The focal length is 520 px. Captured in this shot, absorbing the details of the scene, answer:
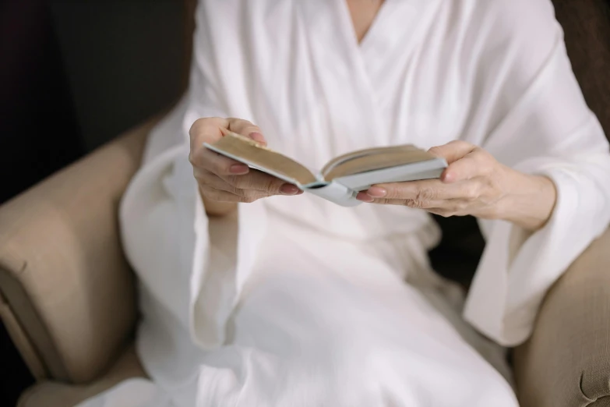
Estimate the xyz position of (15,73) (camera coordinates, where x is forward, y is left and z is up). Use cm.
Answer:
(119, 66, 29)

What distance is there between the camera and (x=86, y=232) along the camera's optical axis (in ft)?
2.77

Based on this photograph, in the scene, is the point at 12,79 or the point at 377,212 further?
the point at 12,79

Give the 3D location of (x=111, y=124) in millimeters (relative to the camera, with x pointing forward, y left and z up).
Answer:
(1625, 602, 245)

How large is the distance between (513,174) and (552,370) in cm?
27

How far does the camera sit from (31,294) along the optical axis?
0.77 metres

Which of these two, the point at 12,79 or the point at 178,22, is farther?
the point at 178,22

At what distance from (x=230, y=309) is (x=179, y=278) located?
0.10 m

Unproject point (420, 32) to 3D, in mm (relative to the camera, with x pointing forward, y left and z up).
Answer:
(872, -192, 285)

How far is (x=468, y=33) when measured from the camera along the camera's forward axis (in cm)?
88

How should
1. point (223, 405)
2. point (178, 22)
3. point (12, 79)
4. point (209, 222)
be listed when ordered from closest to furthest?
point (223, 405) → point (209, 222) → point (12, 79) → point (178, 22)

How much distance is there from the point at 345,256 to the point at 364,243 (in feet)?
0.21

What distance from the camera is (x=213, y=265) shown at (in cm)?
83

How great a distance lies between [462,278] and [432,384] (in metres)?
0.48

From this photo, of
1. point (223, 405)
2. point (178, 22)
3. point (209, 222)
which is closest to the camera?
point (223, 405)

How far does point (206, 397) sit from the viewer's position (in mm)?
701

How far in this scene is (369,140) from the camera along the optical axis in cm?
87

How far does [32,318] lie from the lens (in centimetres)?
81

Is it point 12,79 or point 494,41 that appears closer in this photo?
point 494,41

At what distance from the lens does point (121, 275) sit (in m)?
0.92

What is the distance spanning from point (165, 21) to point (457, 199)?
1117 millimetres

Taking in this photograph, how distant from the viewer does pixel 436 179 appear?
23.5 inches

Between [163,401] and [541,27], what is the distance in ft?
2.72
